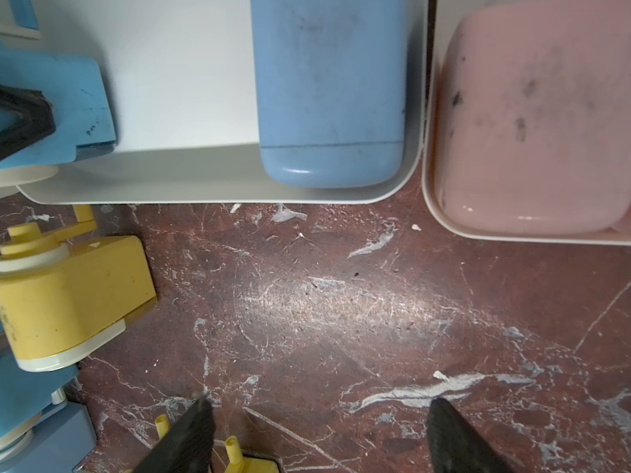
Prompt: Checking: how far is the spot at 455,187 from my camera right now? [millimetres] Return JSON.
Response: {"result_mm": 103}

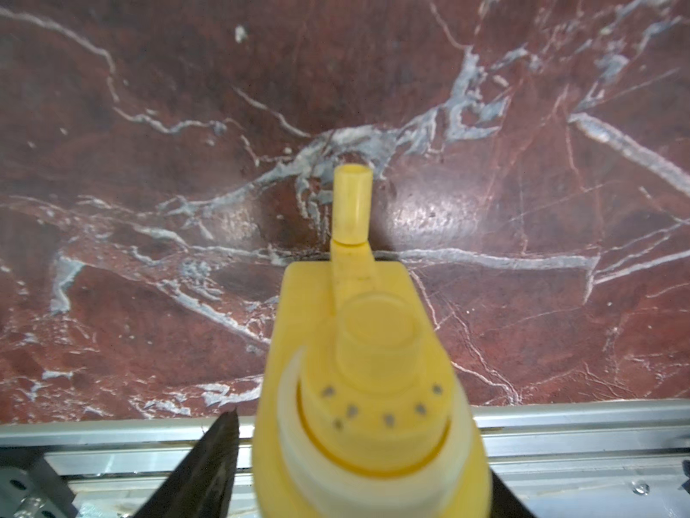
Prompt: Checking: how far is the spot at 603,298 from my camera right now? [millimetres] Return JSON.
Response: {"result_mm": 134}

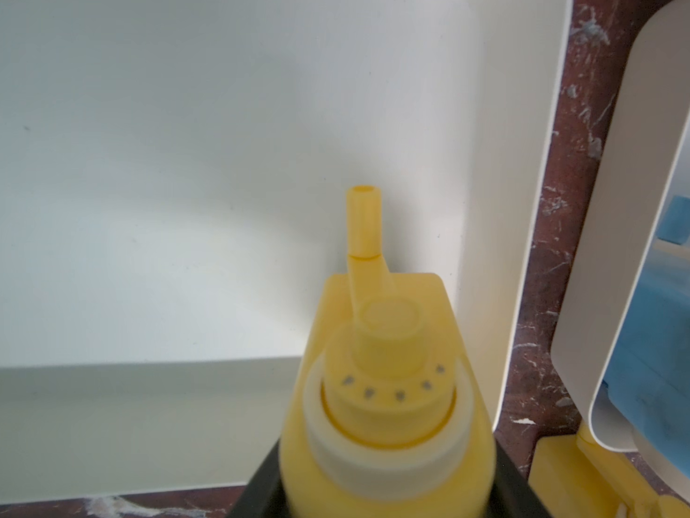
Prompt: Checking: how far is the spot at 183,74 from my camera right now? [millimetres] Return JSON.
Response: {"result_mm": 124}

